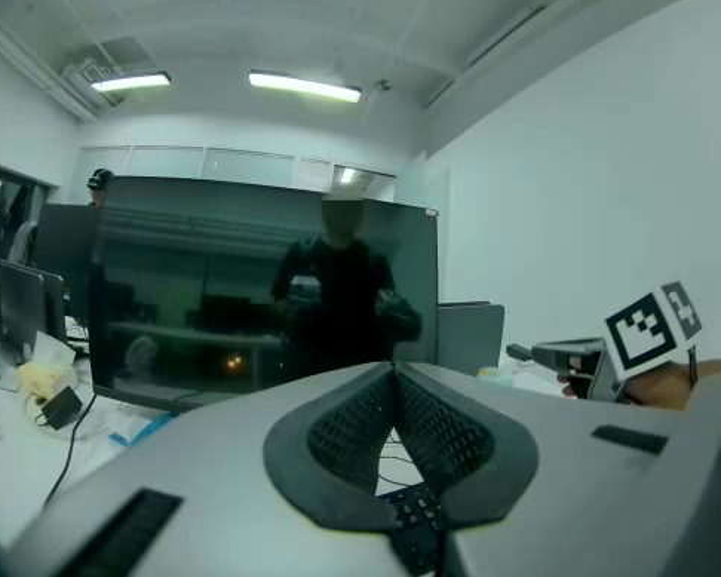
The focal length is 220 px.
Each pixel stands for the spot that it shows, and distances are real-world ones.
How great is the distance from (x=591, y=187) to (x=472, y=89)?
246.1 centimetres

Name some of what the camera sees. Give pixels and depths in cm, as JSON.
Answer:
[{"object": "monitor", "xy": [267, 300], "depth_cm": 35.7}]

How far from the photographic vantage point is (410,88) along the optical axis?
2.835 metres

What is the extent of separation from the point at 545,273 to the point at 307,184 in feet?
10.043

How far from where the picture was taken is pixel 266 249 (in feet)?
1.159

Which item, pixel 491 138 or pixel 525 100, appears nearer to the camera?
pixel 525 100

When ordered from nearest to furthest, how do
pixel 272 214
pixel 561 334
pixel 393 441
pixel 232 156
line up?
pixel 272 214
pixel 393 441
pixel 561 334
pixel 232 156

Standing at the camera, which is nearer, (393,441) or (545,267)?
(393,441)

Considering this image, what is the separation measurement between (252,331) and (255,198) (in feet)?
0.716

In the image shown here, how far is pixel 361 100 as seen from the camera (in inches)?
115.92

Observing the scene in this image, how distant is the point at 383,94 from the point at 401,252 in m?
4.197

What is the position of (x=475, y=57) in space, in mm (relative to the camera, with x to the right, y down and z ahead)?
(1472, -3116, 1809)

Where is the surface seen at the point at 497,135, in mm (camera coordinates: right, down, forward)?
(1255, -1406, 1537)

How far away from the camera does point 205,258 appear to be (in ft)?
1.092

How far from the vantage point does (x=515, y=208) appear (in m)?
1.466

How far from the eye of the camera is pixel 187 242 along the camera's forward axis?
325mm

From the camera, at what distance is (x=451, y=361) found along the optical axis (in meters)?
0.550

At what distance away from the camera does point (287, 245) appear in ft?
1.180
